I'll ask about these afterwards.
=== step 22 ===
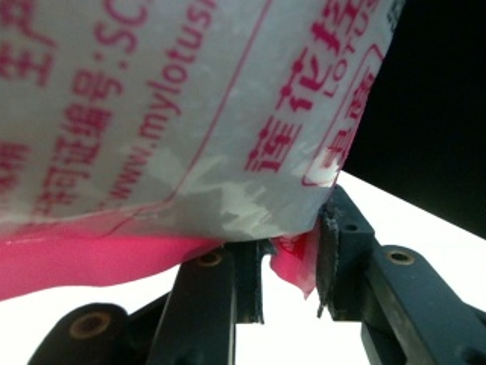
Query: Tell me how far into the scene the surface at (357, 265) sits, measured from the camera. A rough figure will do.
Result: 3 inches.
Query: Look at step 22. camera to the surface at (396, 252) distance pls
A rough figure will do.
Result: 3 inches.
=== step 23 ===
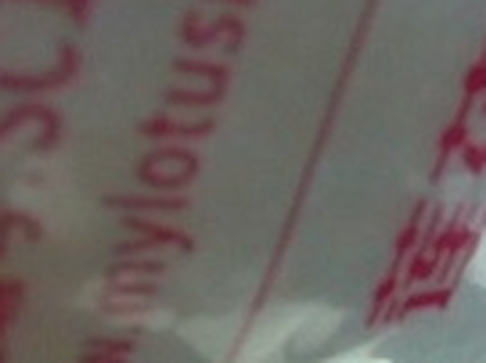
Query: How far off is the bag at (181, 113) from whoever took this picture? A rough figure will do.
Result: 2 inches.
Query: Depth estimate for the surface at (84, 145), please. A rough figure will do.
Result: 2 inches.
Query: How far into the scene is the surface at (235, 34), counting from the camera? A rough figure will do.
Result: 2 inches.
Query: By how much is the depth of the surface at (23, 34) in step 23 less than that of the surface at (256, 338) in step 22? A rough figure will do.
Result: 5 inches.
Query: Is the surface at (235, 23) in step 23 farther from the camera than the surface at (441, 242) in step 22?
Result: Nope.
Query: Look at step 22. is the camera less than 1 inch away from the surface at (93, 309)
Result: Nope.
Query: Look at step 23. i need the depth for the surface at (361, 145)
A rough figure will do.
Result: 2 inches.
